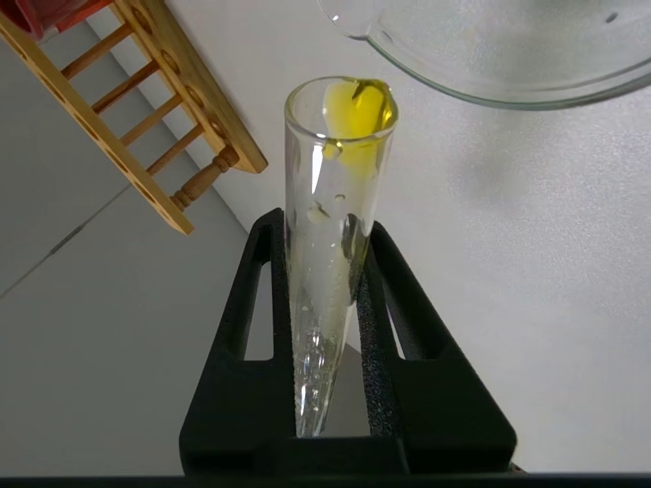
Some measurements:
Prompt: Give me the range from the camera to the surface at (239,453). Tell me briefly.
Response: Around 0.065 m.

Prompt: Is the surface at (557,442) located more distant from the camera compared to the surface at (416,200)? (yes/no)
Response: yes

Prompt: What distance separates the surface at (53,469) from the surface at (542,403)? Tell me briefly.
Response: Around 0.587 m.

Prompt: What's the straight distance from the surface at (557,442) over to the surface at (38,358)? Tell me briefly.
Response: Estimated: 0.538 m.

Prompt: the depth at the surface at (38,358)? Tell me briefly.
Response: Looks like 0.493 m.

Prompt: What's the distance between the surface at (416,200) and the surface at (129,300)? Tell me briefly.
Response: Around 0.444 m.

Prompt: Give the depth of the surface at (129,300) relative to the camera. Tell me briefly.
Response: 0.545 m from the camera.

Prompt: Need the farther of the surface at (542,403) and the surface at (53,469) from the camera. Tell me briefly.
Response: the surface at (53,469)

